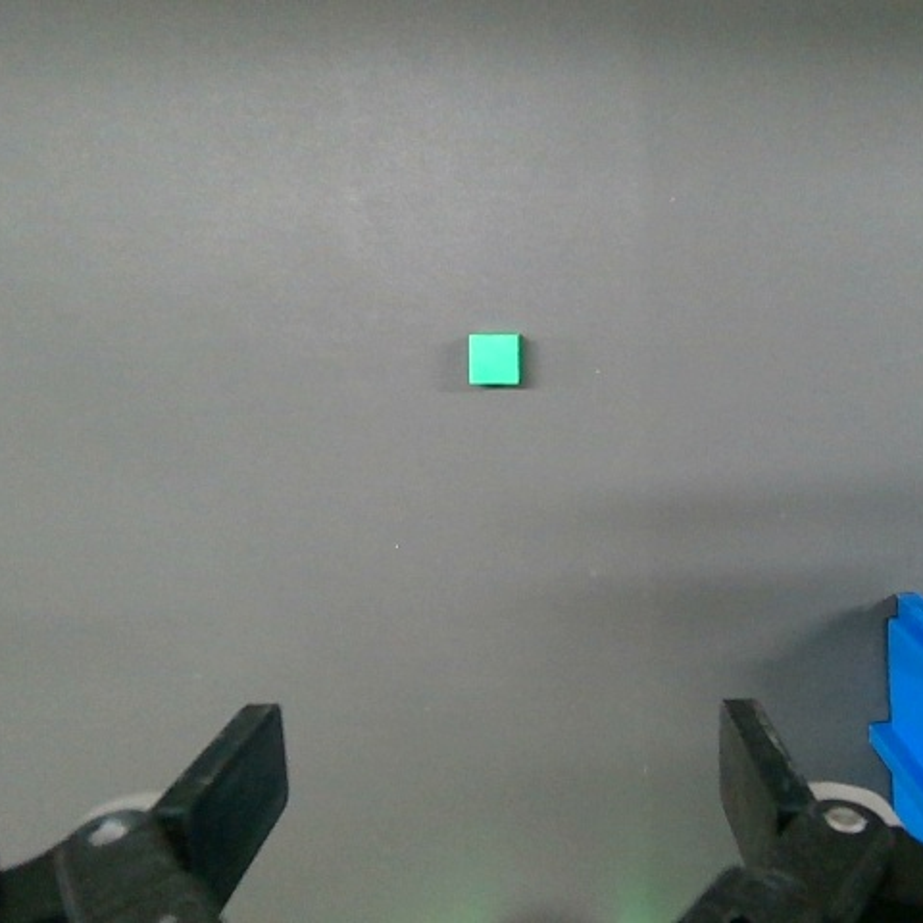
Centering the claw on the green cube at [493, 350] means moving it 3.2 cm to the left and 11.4 cm up.
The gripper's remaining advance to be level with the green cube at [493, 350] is 38.1 cm.
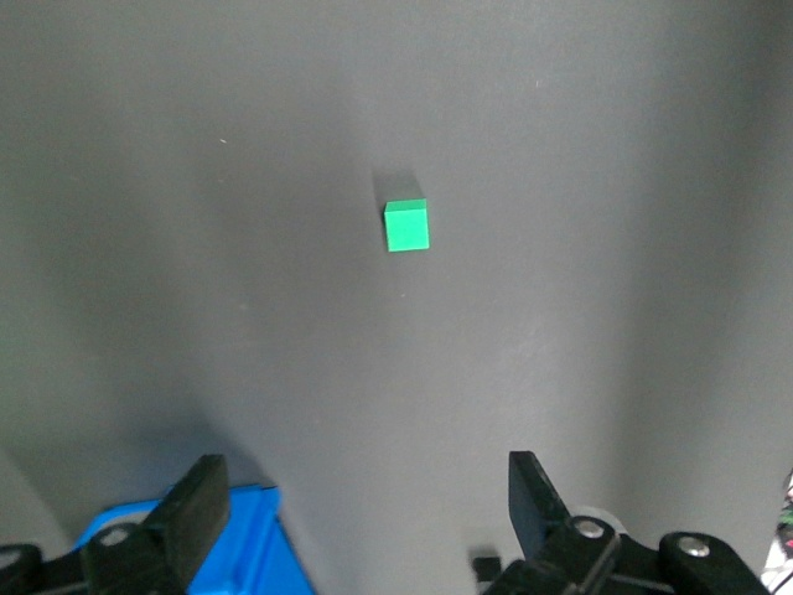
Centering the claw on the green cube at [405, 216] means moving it 1.4 cm to the right and 11.3 cm up.
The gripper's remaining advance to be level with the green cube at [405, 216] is 25.1 cm.
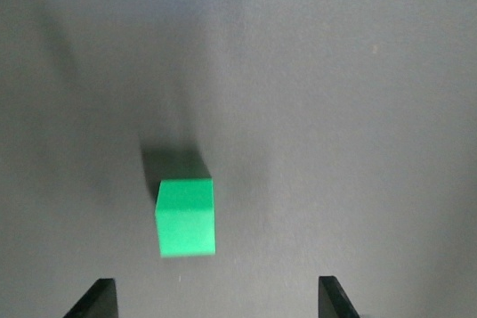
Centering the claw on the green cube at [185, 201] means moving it 2.3 cm to the left and 3.8 cm up.
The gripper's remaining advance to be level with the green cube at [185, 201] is 5.1 cm.
